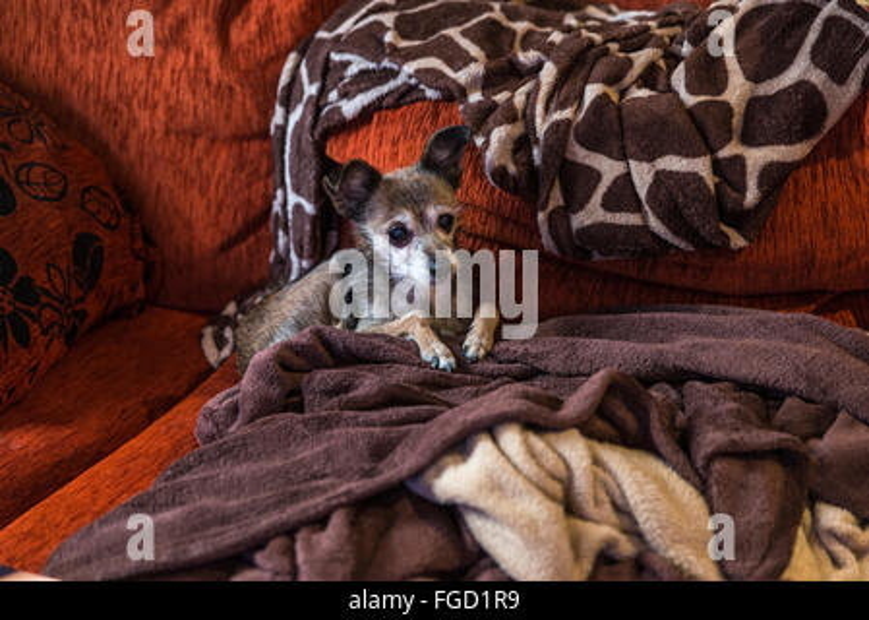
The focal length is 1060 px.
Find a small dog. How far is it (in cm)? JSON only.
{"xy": [389, 248], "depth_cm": 124.1}
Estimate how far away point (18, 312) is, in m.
1.155
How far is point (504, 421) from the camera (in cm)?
94.1
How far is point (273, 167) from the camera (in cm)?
135.2
